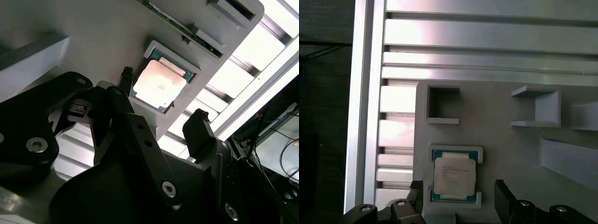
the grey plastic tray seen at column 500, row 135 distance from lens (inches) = 8.2
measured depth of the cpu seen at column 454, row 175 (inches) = 7.5
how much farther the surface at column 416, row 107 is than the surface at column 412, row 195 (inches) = 3.4
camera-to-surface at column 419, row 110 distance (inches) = 8.2
